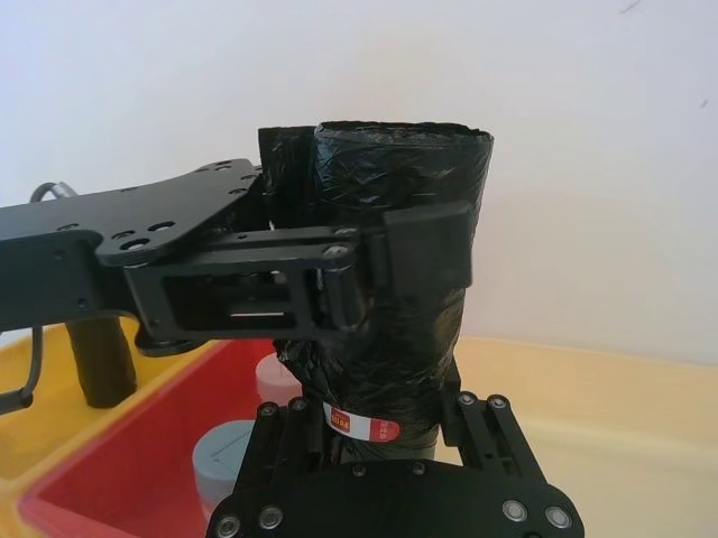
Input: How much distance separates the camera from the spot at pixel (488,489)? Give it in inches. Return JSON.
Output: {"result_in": 4}
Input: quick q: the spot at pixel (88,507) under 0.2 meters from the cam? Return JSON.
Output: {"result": false}
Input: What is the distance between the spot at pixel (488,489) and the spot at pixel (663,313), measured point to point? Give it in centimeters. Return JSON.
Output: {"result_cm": 32}
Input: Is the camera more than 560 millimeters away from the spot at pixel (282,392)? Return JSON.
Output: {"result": false}
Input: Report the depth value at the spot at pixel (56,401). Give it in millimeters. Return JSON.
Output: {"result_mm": 395}
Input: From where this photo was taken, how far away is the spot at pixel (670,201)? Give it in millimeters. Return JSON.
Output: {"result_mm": 315}
